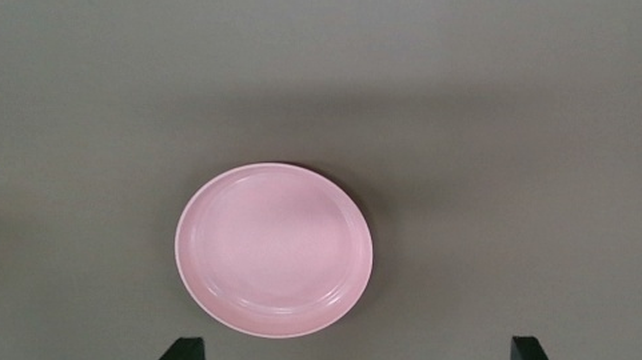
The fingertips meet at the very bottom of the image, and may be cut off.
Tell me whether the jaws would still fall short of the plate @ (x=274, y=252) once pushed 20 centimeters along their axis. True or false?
True.

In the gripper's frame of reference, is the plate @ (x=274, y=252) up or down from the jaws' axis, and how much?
Down: 7.7 centimeters.

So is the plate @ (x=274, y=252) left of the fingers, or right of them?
Left.

